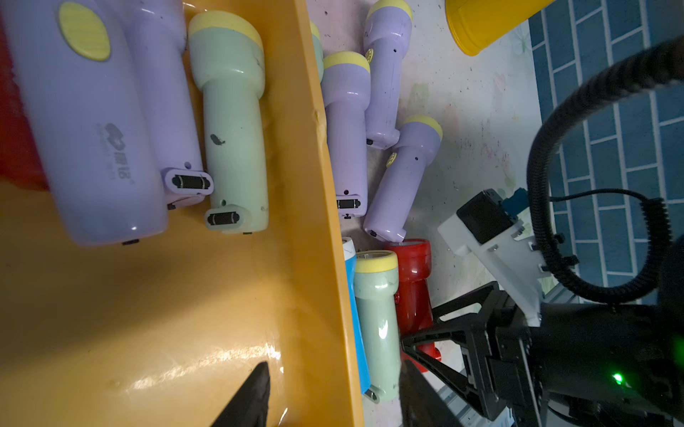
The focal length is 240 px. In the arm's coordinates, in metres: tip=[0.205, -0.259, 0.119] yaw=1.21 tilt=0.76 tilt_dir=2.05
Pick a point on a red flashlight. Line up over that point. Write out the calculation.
Red flashlight: pixel (414, 254)
Spot straight below the gripper: (261, 307)
Gap right in the image ≈ 0.126 m
Gap up in the image ≈ 0.037 m
Image right, in the arm's axes = (cos(yaw), sin(yaw)) = (cos(1.21), sin(1.21)) = (0.353, 0.936)
Image up, in the arm's axes = (-sin(yaw), cos(yaw)) = (-0.936, 0.353)
Move = gap right × image right + gap up × image up = 0.126 × (0.353, 0.936) + 0.037 × (-0.936, 0.353) = (0.010, 0.131) m
Goal = tip + move = (0.205, -0.259) + (0.010, 0.131) = (0.215, -0.128) m
Length of the move = √(0.010² + 0.131²) = 0.131 m
Lined up before moving (within 0.02 m)? 0.131 ≥ 0.02, so no
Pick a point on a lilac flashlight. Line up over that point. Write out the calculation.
Lilac flashlight: pixel (416, 147)
Spot straight below the gripper: (261, 307)
Gap right in the image ≈ 0.134 m
Gap up in the image ≈ 0.132 m
Image right, in the arm's axes = (cos(yaw), sin(yaw)) = (cos(1.21), sin(1.21)) = (0.353, 0.936)
Image up, in the arm's axes = (-sin(yaw), cos(yaw)) = (-0.936, 0.353)
Move = gap right × image right + gap up × image up = 0.134 × (0.353, 0.936) + 0.132 × (-0.936, 0.353) = (-0.076, 0.172) m
Goal = tip + move = (0.205, -0.259) + (-0.076, 0.172) = (0.129, -0.087) m
Length of the move = √((-0.076)² + 0.172²) = 0.188 m
Lined up before moving (within 0.02 m)? 0.188 ≥ 0.02, so no
